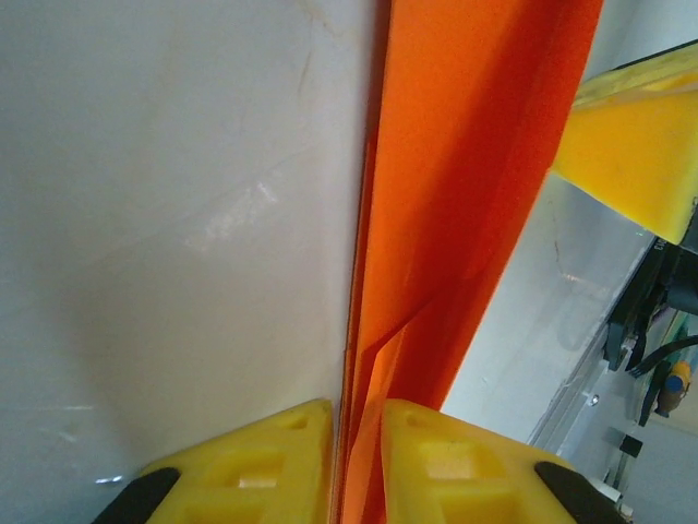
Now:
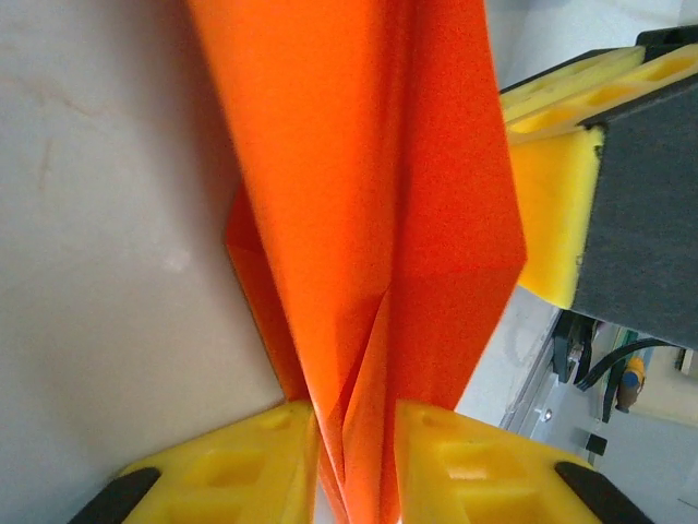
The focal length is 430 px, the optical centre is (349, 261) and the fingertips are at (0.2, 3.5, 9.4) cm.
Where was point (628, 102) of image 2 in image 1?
out of view
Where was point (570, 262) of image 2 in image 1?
[687, 201]
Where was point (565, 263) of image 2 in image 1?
[681, 201]
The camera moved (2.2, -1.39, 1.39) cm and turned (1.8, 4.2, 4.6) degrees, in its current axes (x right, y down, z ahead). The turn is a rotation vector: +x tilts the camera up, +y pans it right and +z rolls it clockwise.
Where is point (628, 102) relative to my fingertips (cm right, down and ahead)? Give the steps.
Match in image 1: out of view, so can't triangulate
Depth ≈ 7.4 cm
Right of the camera = (x − centre x) × depth ÷ focal length = (628 − 349) × 7.4 ÷ 430 = 4.8 cm
Down from the camera = (y − centre y) × depth ÷ focal length = (102 − 261) × 7.4 ÷ 430 = -2.7 cm
From the fingertips = (right, down, depth) − fingertips = (4.8, -2.7, 7.4) − (0.2, 3.5, 9.4) = (4.6, -6.2, -2.0) cm
If I closed now, would that point be between the fingertips? no
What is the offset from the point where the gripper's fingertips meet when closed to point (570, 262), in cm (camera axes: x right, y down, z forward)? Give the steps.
Match in image 1: (687, 201)
Lens distortion: small
Without the rotation = (687, 201) rotated by (-1.8, -4.2, -4.6) degrees = (632, 193)
Parallax in y = 193 − 262 = -69 px
Pixels from centre = 193 − 261 = -68 px
Depth = (focal length × move down − pixels from centre × move ahead) ÷ parallax = (430 × (-1.39) − (-68) × 1.39) ÷ (-69) = (-597.7 − (-94.52)) ÷ (-69) = -503.18 ÷ (-69) = 7.3 cm
Right of the camera = (x − centre x) × depth ÷ focal length = (570 − 349) × 7.3 ÷ 430 = 3.8 cm
Down from the camera = (y − centre y) × depth ÷ focal length = (262 − 261) × 7.3 ÷ 430 = 0.0 cm
From the fingertips = (right, down, depth) − fingertips = (3.8, 0.0, 7.3) − (0.2, 3.5, 9.4) = (3.6, -3.5, -2.1) cm
If I closed now, would that point be between the fingertips? no
